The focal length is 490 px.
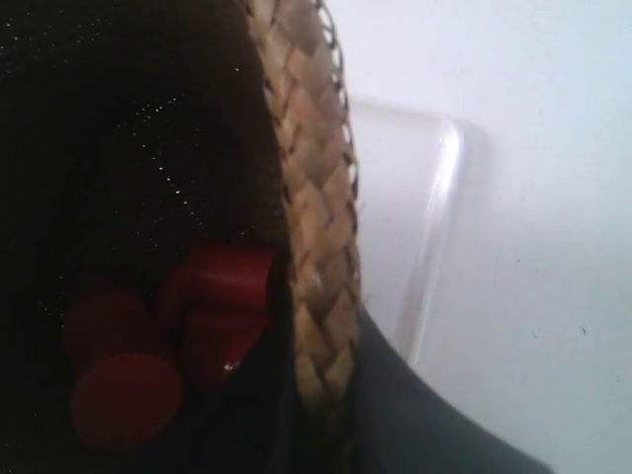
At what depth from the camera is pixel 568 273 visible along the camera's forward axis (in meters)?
0.364

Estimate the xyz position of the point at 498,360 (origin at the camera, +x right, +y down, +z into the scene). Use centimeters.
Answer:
(12.8, 10.1, 34.4)

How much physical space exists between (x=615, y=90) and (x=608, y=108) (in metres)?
0.020

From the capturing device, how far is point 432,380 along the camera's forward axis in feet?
1.119

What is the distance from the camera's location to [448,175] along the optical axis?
15.68 inches

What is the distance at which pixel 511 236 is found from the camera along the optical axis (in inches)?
14.83

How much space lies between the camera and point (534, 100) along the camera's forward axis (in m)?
0.421

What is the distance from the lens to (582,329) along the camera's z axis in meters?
0.348

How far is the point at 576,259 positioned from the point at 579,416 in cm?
11.0

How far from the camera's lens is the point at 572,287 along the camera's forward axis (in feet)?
1.179

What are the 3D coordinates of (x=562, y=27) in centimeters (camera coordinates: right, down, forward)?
(22.6, -17.3, 44.9)

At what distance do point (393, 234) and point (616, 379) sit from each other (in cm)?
18.0

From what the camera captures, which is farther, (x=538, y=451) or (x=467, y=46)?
(x=467, y=46)

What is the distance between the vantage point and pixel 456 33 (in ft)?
1.488

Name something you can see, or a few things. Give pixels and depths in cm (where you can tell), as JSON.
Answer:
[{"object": "basket", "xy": [307, 197]}, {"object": "tray", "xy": [434, 197], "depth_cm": 39.2}, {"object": "desk", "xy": [553, 148], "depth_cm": 40.2}]

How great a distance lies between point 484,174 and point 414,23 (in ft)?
0.551
